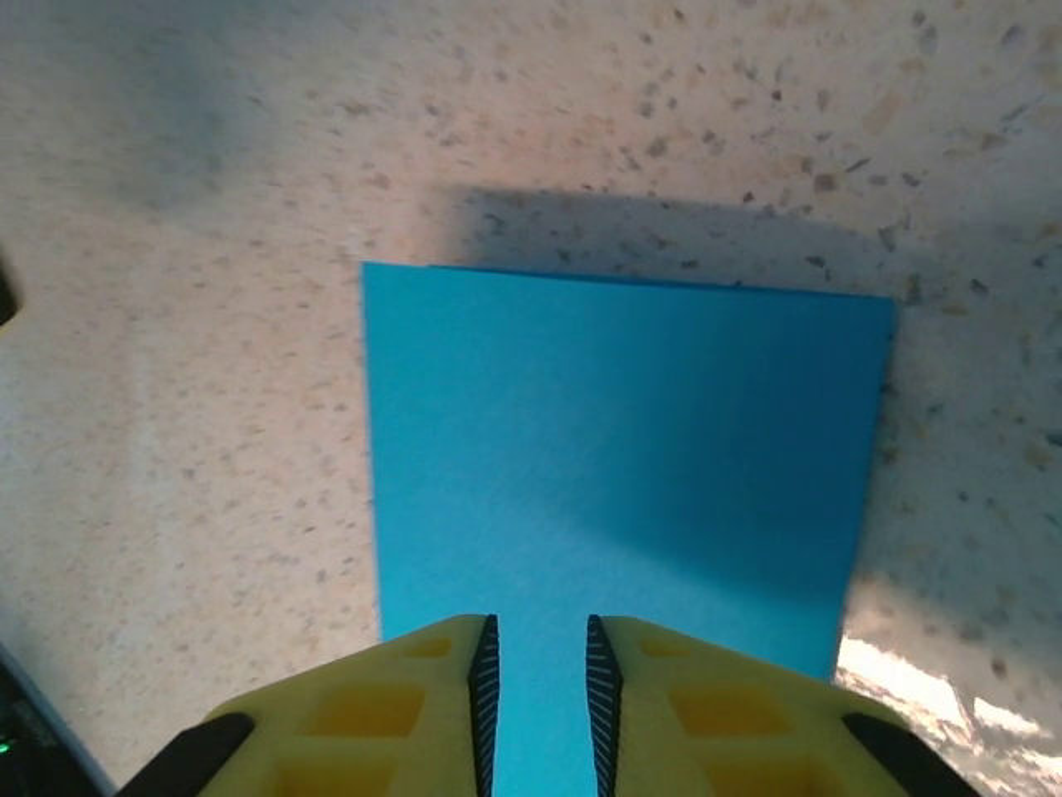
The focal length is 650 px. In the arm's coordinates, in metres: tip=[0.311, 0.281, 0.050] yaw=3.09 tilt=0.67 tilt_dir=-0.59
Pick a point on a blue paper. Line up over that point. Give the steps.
Blue paper: pixel (647, 452)
Spot straight below the gripper: (635, 576)
Error right in the image ≈ 0.003 m
Error up in the image ≈ 0.024 m
Image right, in the arm's axes = (cos(yaw), sin(yaw)) = (cos(3.09), sin(3.09)) = (-0.999, 0.052)
Image up, in the arm's axes = (-sin(yaw), cos(yaw)) = (-0.052, -0.999)
Move = error right * image right + error up * image up = 0.003 * (-0.999, 0.052) + 0.024 * (-0.052, -0.999) = (-0.004, -0.024) m
Goal = tip + move = (0.311, 0.281) + (-0.004, -0.024) = (0.307, 0.257) m
Distance to move = sqrt((-0.004)^2 + (-0.024)^2) = 0.024 m
Lined up to begin with (within 0.02 m)? 0.024 >= 0.02, so no
